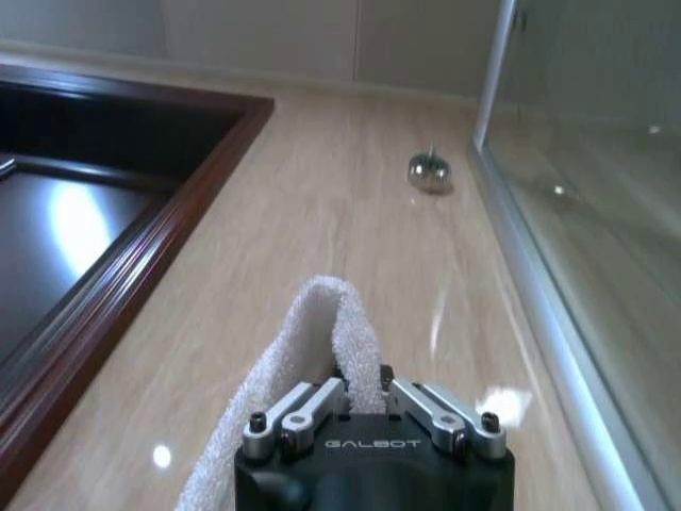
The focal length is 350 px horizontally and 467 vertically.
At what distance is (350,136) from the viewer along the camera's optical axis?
86.4 cm

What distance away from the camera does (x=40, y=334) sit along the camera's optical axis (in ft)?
1.74

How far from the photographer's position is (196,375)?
15.22 inches

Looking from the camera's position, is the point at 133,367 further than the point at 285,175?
No

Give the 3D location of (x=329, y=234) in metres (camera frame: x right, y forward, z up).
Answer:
(-0.024, 0.578, 0.032)

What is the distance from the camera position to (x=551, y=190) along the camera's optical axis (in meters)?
0.54

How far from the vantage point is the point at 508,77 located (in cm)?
71.8

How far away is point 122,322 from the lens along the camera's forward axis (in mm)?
406

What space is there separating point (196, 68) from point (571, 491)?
1.26 metres

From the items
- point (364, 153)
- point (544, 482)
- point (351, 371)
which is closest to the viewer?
point (351, 371)

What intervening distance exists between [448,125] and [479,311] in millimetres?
598

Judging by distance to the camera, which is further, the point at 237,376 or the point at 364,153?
the point at 364,153

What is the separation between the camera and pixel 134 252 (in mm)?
474

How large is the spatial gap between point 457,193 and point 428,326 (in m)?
0.32

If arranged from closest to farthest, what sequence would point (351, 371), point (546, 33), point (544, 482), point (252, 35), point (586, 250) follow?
point (351, 371) → point (544, 482) → point (586, 250) → point (546, 33) → point (252, 35)

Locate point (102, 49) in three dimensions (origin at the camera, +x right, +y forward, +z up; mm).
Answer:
(-812, 1160, 532)

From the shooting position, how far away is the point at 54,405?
324 mm

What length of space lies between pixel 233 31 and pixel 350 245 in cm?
82.6

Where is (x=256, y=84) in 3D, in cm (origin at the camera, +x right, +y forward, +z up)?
(-27.8, 110.5, 42.1)

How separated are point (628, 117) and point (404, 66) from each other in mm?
759

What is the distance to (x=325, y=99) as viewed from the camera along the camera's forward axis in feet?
3.40

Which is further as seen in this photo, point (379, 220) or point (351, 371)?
point (379, 220)

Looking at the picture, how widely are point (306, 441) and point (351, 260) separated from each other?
1.369 feet
